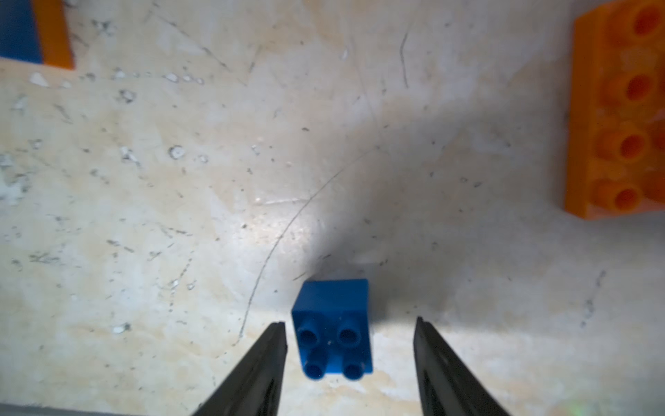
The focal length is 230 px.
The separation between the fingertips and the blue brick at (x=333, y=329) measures 0.4 in.
